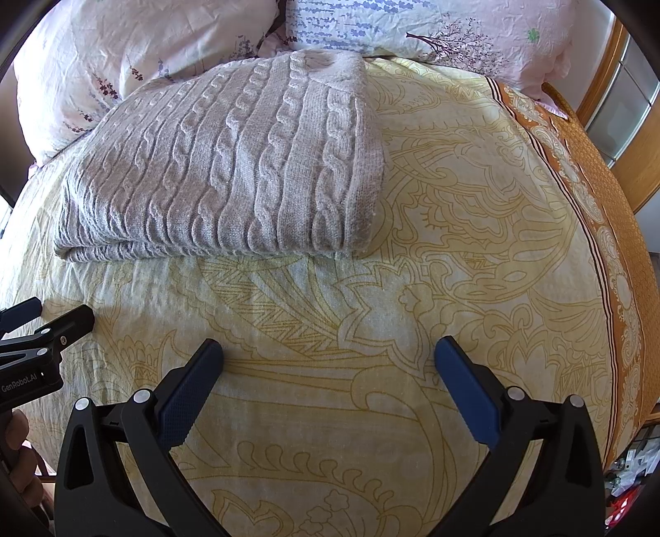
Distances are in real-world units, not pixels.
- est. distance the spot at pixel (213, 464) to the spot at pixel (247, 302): 9cm
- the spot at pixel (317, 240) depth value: 10cm
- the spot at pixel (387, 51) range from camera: 23cm
